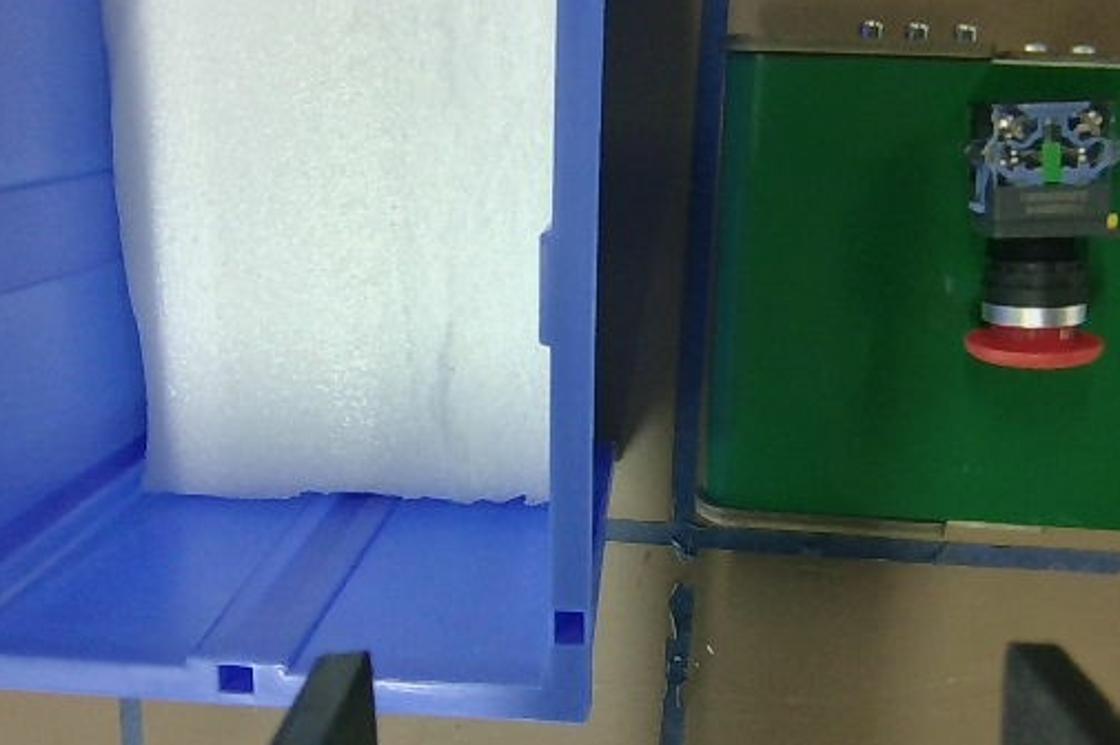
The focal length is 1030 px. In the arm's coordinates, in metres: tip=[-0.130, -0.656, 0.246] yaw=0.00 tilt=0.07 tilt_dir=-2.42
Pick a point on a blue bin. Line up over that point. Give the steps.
Blue bin: at (49, 575)
Spot straight below the gripper: (667, 348)
Gap right in the picture ≈ -0.206 m
Gap up in the picture ≈ -0.057 m
Picture right, in the arm's axes = (cos(yaw), sin(yaw)) = (cos(0.00), sin(0.00)) = (1.000, 0.000)
Picture up, in the arm's axes = (-sin(yaw), cos(yaw)) = (0.000, 1.000)
Move = gap right × picture right + gap up × picture up = -0.206 × (1.000, 0.000) + (-0.057) × (0.000, 1.000) = (-0.206, -0.057) m
Target = tip + move = (-0.130, -0.656) + (-0.206, -0.057) = (-0.336, -0.713) m
Distance to move = √((-0.206)² + (-0.057)²) = 0.214 m
Lined up to begin with (within 0.02 m)? 0.214 ≥ 0.02, so no
